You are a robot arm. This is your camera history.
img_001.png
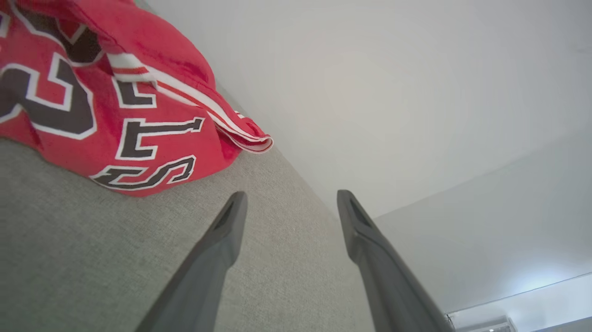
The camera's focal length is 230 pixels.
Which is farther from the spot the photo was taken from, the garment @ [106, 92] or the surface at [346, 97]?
the surface at [346, 97]
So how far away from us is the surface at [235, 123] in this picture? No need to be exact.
24 centimeters
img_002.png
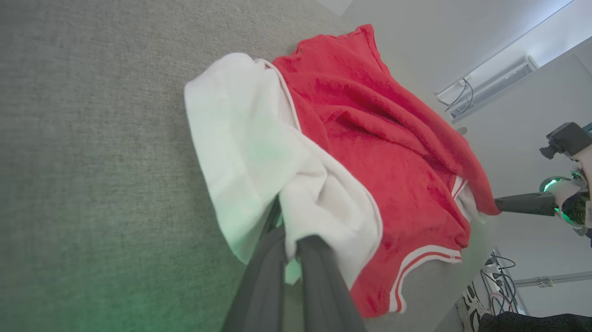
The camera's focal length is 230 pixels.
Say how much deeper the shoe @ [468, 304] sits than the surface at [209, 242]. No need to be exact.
71 centimeters
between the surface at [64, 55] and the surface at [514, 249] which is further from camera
the surface at [514, 249]
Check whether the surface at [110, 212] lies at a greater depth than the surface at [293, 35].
no
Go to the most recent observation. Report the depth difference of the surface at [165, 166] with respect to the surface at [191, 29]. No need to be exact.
-4 centimeters
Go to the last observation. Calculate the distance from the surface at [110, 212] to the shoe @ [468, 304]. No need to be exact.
116 centimeters
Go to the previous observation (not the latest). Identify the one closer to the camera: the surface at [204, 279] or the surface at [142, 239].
the surface at [204, 279]
